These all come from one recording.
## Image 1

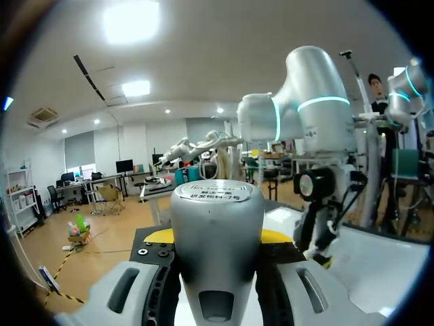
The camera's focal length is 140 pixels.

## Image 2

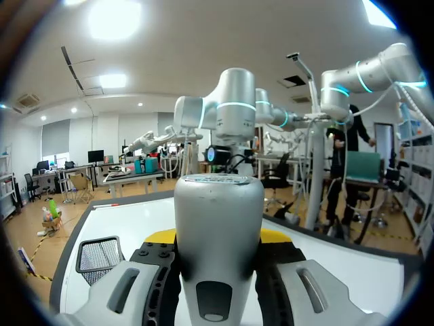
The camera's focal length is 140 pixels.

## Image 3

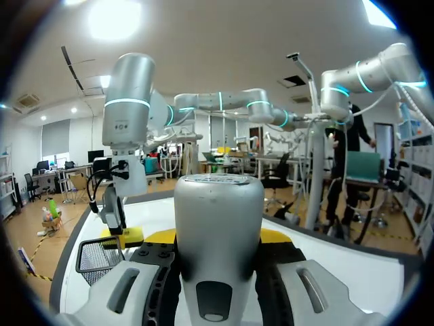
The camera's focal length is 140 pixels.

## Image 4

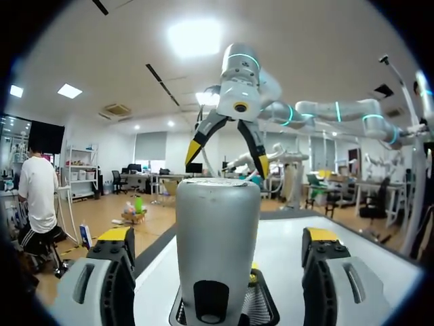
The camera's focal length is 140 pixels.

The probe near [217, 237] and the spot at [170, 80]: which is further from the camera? The spot at [170, 80].
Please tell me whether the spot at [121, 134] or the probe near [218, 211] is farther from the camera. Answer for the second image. The spot at [121, 134].
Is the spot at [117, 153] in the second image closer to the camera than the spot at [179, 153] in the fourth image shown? Yes.
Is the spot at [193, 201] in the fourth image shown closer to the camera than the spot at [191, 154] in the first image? Yes.
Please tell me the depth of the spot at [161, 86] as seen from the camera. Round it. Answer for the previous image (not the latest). 3.0m.
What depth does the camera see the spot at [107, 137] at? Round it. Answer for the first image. 3.8m.
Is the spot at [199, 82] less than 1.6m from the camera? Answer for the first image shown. No.
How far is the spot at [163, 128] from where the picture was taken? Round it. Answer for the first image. 4.6m.
